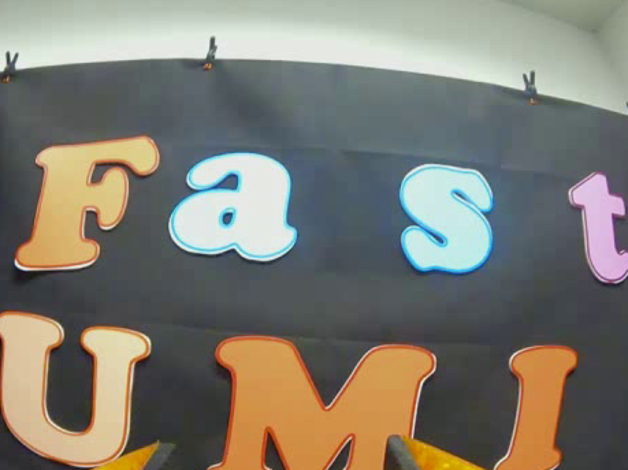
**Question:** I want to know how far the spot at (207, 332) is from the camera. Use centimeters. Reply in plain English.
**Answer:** The distance between the lens and the spot at (207, 332) is 62.4 cm.

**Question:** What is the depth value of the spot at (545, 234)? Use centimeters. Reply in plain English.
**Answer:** The spot at (545, 234) appears at a camera distance of 74.9 cm.

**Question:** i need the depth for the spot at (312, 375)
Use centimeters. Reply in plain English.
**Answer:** The depth at the spot at (312, 375) is 61.4 cm.

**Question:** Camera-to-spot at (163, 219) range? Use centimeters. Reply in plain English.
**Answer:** The camera is separated from the spot at (163, 219) by 70.6 cm.

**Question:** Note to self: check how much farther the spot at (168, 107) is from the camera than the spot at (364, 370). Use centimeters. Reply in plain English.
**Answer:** Relative to the spot at (364, 370), the spot at (168, 107) is further back by 21.5 cm.

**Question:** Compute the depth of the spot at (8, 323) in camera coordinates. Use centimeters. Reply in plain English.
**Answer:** The z-distance from the camera to the spot at (8, 323) is 58.9 cm.

